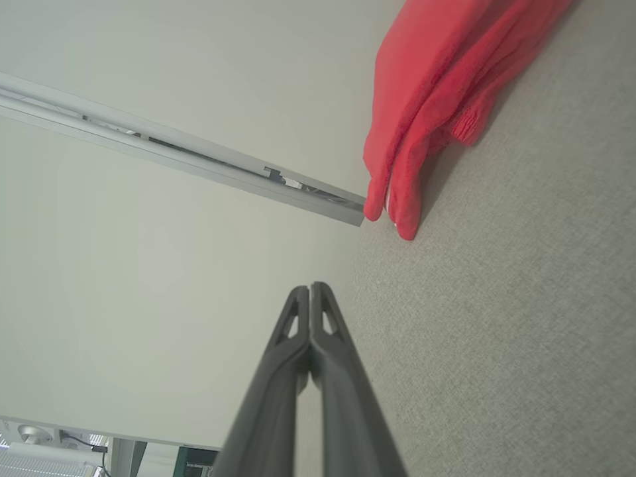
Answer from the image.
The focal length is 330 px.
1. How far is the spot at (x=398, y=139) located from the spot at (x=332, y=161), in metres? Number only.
0.412
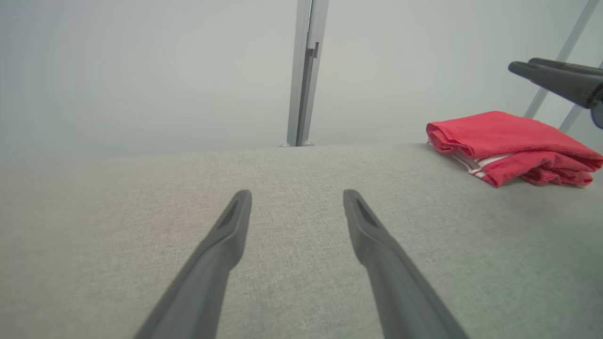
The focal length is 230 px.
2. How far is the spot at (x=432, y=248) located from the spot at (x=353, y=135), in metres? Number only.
0.559
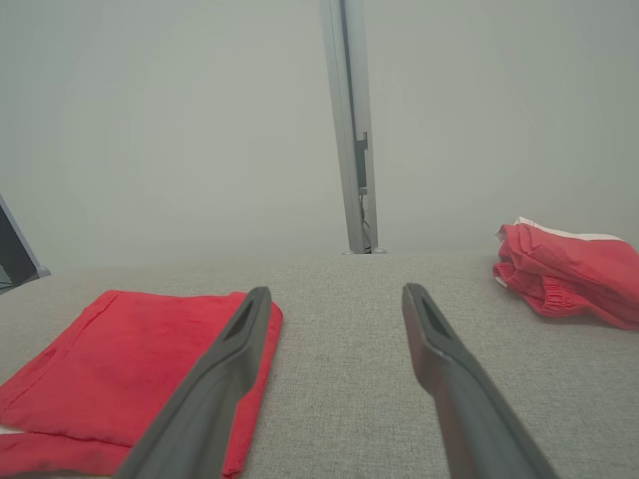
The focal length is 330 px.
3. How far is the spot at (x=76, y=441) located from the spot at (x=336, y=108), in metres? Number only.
0.644
